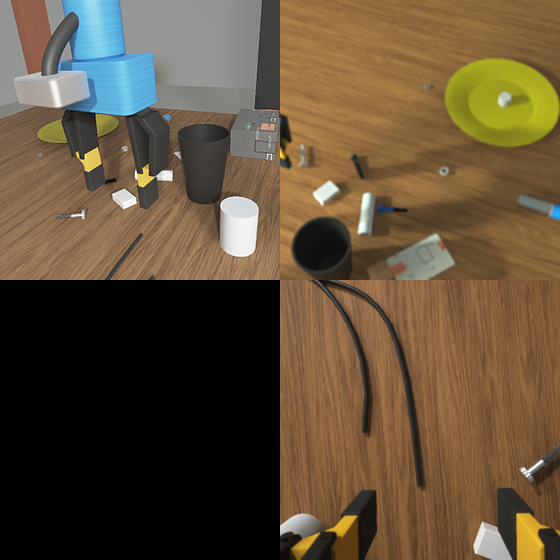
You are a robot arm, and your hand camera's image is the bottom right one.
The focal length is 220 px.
| horizontal and vertical TCP correction for the block seen at (491,543) | 4.6 centimeters to the right, 5.5 centimeters down |
| lateral and vertical TCP move to the bolt seen at (541,462) | 9.0 centimeters to the right, 1.5 centimeters up |
| the bolt seen at (541,462) camera distance | 18.5 centimeters |
| fingertip plane to the block seen at (491,543) | 5.3 centimeters |
